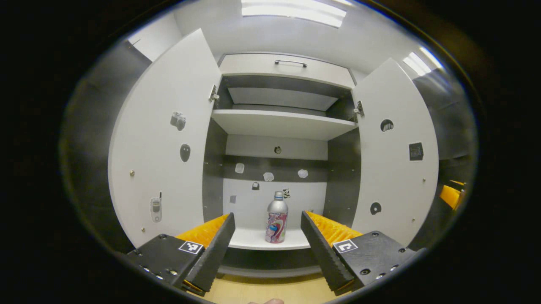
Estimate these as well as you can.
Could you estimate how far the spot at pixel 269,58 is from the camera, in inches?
About 15 inches from the camera.
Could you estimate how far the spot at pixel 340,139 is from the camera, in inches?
About 20 inches from the camera.
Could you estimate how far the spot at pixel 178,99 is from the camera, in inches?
About 7 inches from the camera.
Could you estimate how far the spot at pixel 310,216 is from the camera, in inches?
About 5 inches from the camera.
